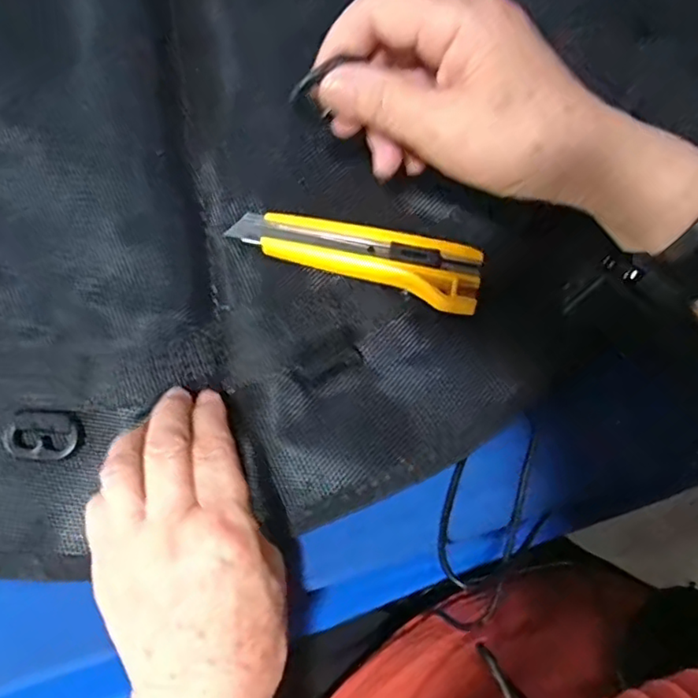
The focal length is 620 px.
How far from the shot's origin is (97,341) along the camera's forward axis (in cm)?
34.9

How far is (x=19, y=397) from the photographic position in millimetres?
342

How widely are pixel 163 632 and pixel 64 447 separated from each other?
126 millimetres

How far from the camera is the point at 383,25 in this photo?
0.27 metres

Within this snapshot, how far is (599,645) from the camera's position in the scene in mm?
329

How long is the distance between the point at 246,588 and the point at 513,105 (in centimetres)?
23.2

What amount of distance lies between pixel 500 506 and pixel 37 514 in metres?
0.25

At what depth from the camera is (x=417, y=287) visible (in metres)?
0.34

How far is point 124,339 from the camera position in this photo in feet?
1.16

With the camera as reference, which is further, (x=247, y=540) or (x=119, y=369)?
(x=119, y=369)

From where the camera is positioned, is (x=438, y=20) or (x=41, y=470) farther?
(x=41, y=470)

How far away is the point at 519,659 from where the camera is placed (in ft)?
1.09

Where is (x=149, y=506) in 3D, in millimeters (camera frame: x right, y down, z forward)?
(-90, 71, 278)

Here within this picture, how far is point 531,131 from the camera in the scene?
0.836 feet

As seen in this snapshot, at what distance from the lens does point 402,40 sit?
26.7 centimetres

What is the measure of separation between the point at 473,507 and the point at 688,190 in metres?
0.19

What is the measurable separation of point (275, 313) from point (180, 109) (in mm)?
158

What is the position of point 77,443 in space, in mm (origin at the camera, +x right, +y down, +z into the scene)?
(-149, 52, 339)

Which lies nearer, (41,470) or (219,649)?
(219,649)

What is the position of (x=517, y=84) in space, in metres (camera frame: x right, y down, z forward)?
(0.069, -0.108, 0.254)
